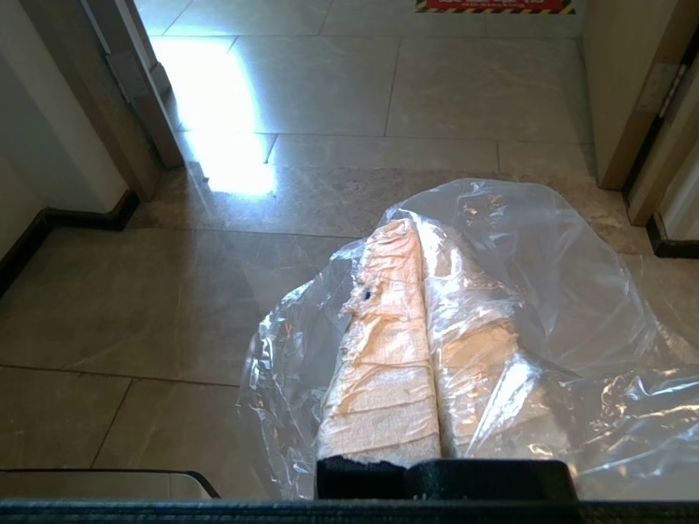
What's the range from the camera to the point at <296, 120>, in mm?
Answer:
Depth: 1366 mm.
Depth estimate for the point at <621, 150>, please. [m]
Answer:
The point at <621, 150> sits about 0.993 m away.
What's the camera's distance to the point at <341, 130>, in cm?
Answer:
Approximately 131.8 cm.
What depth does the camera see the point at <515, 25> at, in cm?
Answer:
I'd say 168.5 cm.
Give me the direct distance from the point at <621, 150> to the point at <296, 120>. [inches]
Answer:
Estimated: 33.5 in.
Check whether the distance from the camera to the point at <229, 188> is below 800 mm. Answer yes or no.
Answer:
no
